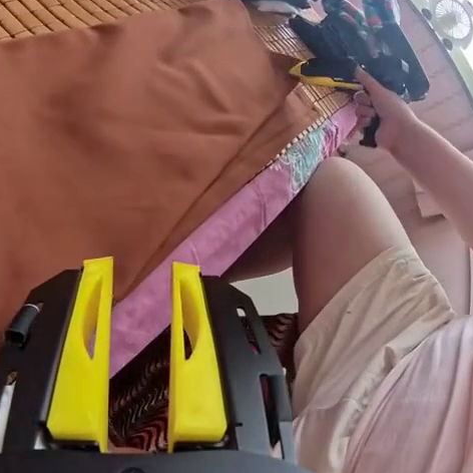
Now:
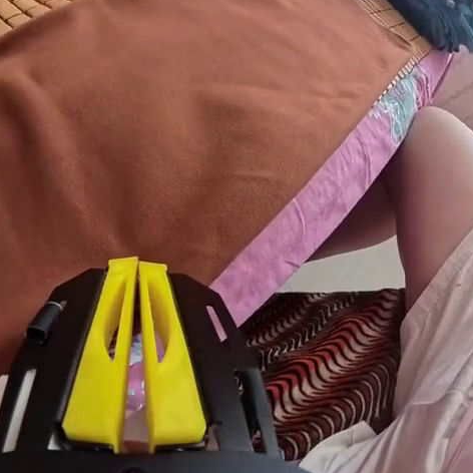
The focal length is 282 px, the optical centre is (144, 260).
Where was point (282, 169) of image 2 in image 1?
[180, 219]
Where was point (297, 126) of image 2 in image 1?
[198, 181]
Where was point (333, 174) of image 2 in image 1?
[228, 220]
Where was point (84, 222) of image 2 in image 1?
[11, 261]
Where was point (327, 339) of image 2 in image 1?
hidden
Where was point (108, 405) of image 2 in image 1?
moved
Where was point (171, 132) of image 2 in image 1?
[89, 185]
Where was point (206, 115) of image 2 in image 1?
[120, 171]
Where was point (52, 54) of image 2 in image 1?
out of view
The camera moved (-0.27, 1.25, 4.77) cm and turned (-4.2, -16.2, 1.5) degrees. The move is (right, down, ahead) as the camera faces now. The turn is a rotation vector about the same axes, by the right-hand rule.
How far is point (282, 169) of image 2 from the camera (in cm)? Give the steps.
In image 1: (180, 219)
Lens distortion: too large to triangulate
Depth ≈ 22.3 cm
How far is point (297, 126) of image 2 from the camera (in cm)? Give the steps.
In image 1: (198, 181)
Lens distortion: too large to triangulate
Depth ≈ 23.5 cm
